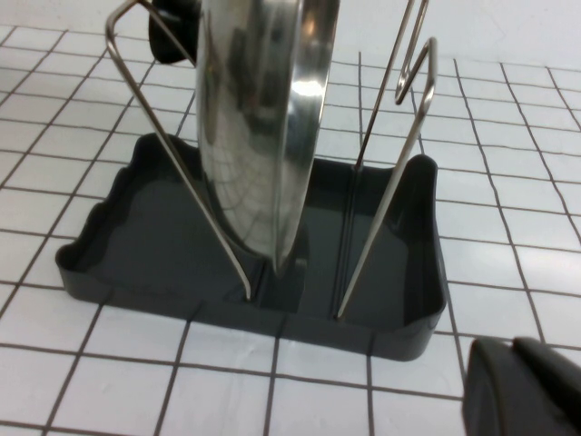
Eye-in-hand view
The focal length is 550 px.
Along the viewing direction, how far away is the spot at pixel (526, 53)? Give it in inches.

Somewhere near 21.6 inches.

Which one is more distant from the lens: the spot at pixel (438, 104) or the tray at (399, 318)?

The spot at pixel (438, 104) is farther.

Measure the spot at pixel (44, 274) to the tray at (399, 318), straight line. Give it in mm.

Estimated: 206 millimetres.

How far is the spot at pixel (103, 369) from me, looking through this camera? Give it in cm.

I'd say 27.7 centimetres.

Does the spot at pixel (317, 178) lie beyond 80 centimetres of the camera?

No

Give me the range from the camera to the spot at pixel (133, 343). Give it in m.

About 0.290 metres.

